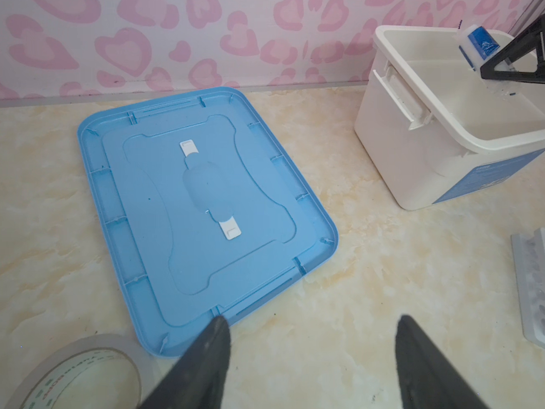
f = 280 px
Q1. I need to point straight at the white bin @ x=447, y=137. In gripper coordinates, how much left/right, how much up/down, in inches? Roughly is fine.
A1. 6 in to the right; 1 in down.

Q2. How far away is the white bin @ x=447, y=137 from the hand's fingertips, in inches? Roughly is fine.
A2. 12 in.

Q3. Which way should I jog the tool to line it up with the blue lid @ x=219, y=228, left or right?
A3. Left.

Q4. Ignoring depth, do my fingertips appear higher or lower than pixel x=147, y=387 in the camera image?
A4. Higher.

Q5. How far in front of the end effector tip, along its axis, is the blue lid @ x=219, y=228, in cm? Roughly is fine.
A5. 23 cm.

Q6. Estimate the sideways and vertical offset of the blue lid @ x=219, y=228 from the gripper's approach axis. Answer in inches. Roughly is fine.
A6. 4 in to the left; 5 in down.

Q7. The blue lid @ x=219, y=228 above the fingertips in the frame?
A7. Yes.

